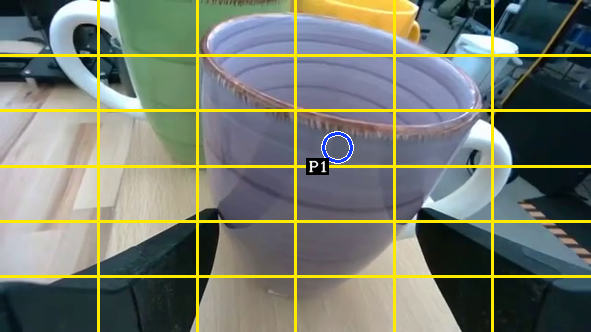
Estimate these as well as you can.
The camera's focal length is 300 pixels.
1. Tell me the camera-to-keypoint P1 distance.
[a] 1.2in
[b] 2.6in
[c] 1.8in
b
